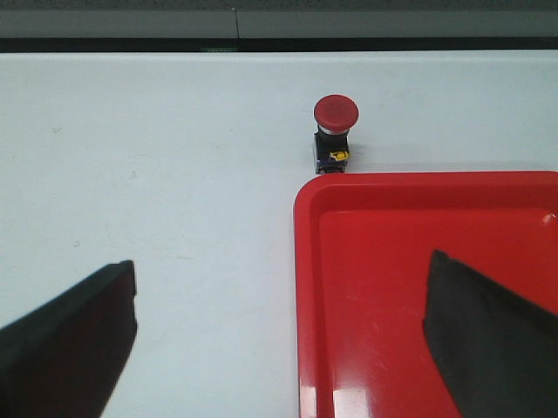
[request] Could you tell me the width of the red button? Answer in a sentence.
[reply] Side to side, the width of the red button is about 38 mm.
[request] Depth to the red button, please. Answer in a sentence.
[reply] From where the picture was taken, the red button is about 370 mm away.
